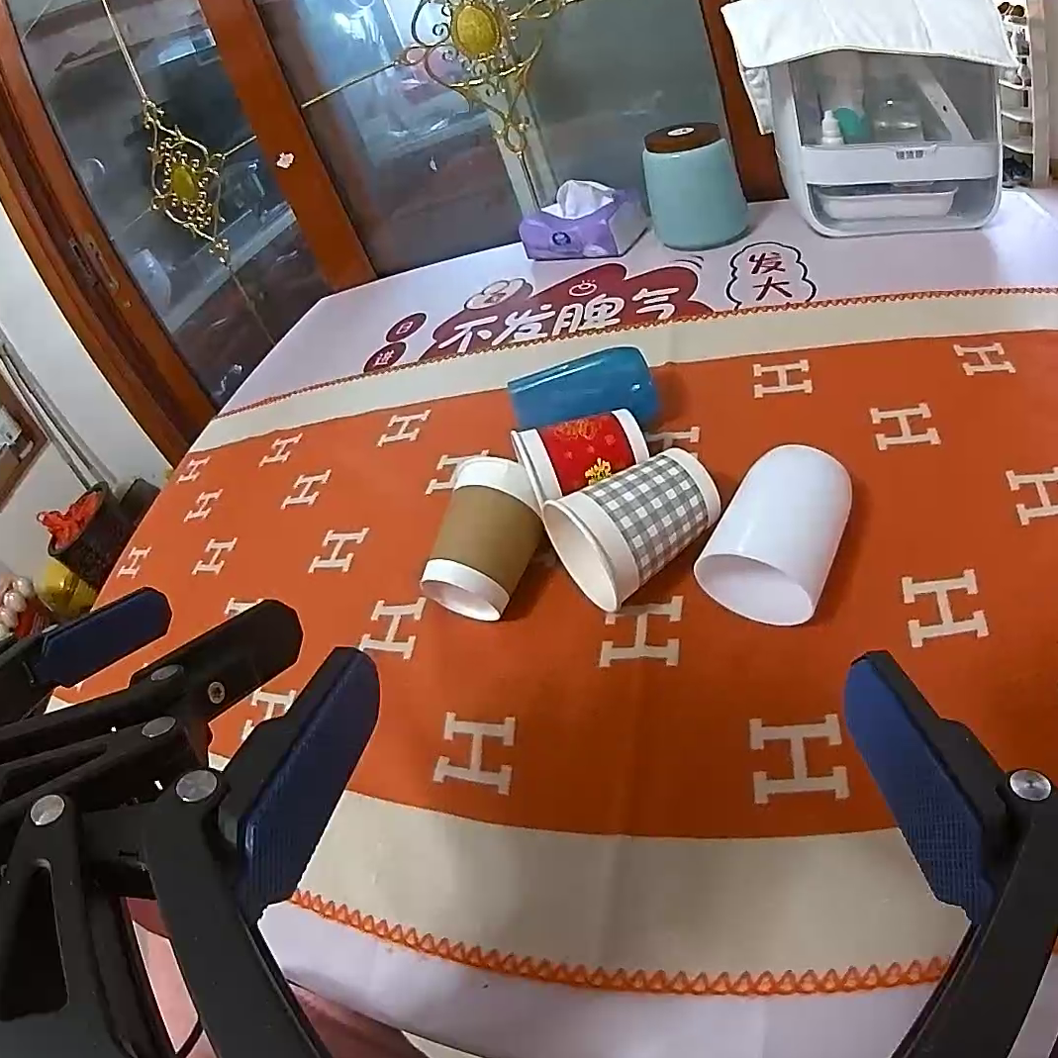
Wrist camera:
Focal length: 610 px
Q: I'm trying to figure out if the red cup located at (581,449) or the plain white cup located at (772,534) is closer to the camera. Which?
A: The plain white cup
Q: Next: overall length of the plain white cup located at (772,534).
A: Approximately 4.1 inches
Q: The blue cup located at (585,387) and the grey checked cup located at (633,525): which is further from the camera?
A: The blue cup
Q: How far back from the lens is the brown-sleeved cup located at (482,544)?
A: Approximately 13.9 inches
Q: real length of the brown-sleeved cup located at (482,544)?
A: Approximately 4.0 inches
